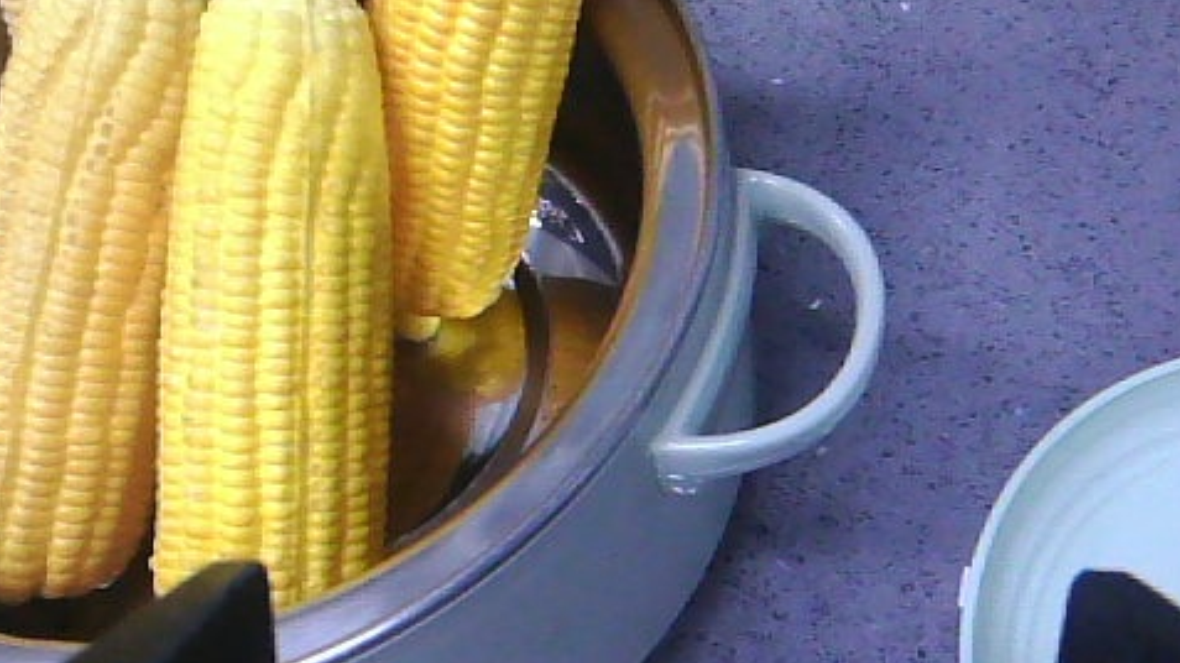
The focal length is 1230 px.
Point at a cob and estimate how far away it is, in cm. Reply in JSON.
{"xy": [278, 265], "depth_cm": 26.2}
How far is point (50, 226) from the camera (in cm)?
27.1
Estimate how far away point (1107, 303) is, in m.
0.398
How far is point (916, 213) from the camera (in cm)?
42.1
